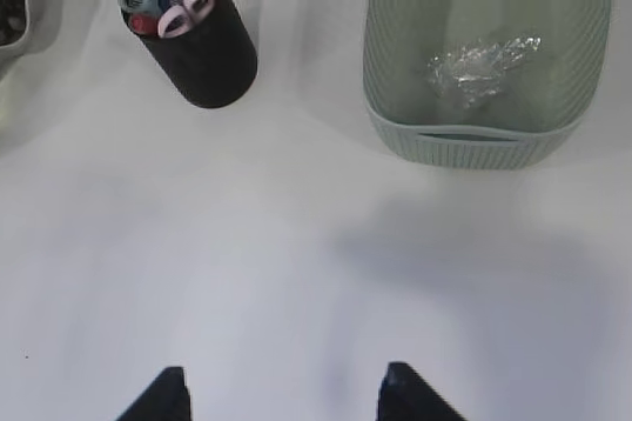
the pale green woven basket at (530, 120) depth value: 45 centimetres
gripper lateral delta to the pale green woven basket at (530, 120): 20 centimetres right
